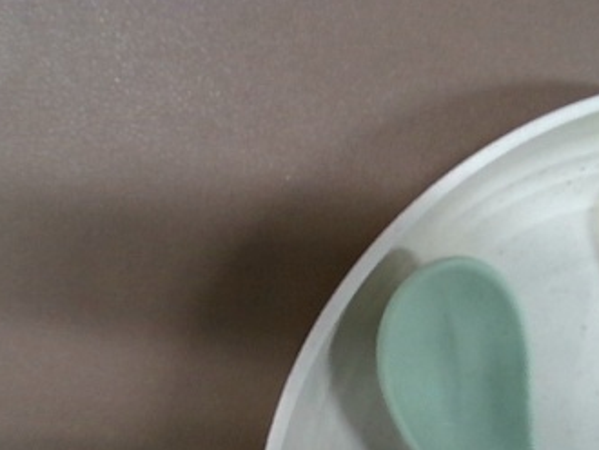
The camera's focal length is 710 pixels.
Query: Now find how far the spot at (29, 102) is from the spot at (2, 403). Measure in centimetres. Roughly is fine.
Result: 7 centimetres
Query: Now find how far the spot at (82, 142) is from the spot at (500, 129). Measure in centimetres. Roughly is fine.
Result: 10 centimetres
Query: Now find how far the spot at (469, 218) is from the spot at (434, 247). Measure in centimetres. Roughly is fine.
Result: 1 centimetre
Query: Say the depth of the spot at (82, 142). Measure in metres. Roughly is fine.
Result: 0.16 metres
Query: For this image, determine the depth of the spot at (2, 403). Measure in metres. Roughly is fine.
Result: 0.16 metres
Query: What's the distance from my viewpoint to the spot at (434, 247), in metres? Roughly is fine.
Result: 0.17 metres
